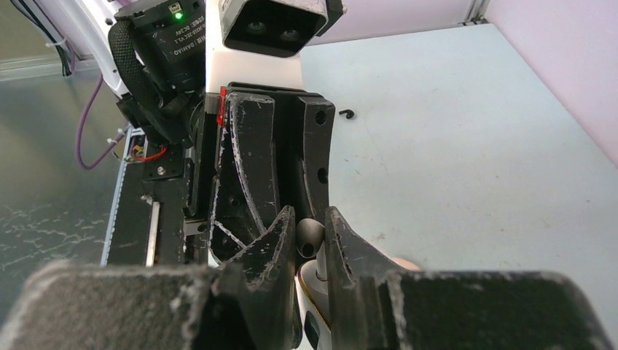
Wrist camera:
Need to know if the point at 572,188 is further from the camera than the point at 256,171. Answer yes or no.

Yes

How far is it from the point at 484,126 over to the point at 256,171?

577 millimetres

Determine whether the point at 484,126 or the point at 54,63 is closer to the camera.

The point at 484,126

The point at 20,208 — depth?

529 millimetres

